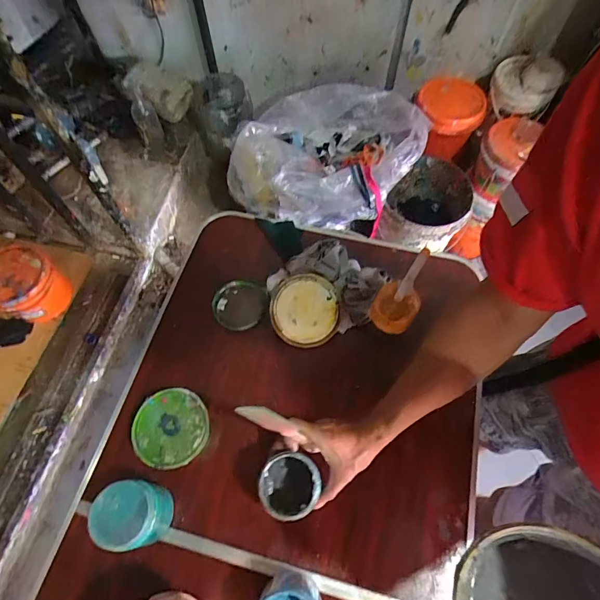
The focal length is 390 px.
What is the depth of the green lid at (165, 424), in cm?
59.0
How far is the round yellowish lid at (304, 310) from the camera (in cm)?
71.1
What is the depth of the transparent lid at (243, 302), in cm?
73.2
